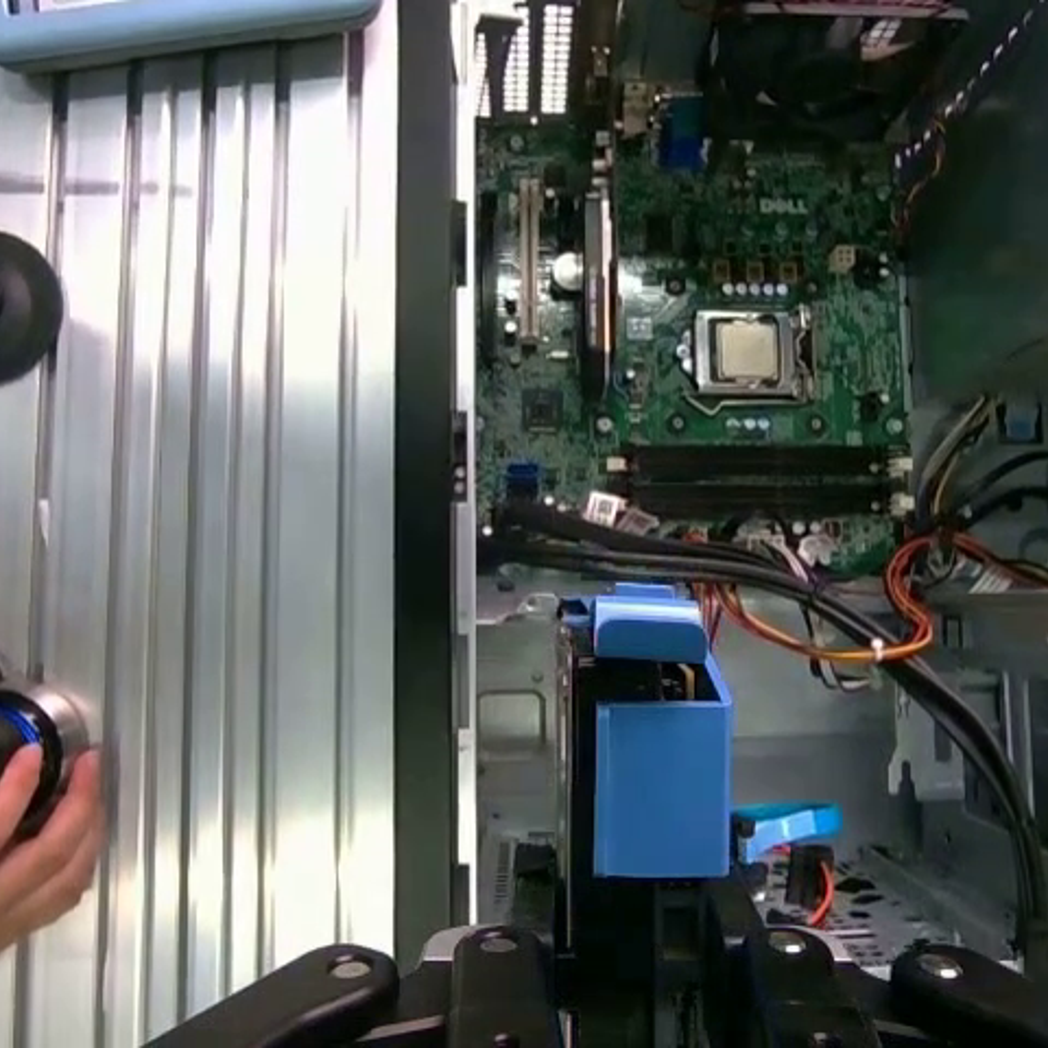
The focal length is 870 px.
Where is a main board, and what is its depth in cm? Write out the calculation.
Position in the image: (758, 361)
Edge pixels: (687, 526), (694, 146)
Apparent size = sqrt((694 - 687)**2 + (526 - 146)**2) = 380 px
True size ~ 20.5 cm
Depth = focal length * true size / apparent size = 870 * 20.5 / 380 = 46.9 cm
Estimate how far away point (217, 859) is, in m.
0.443
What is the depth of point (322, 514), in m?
0.457
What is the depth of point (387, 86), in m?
0.477
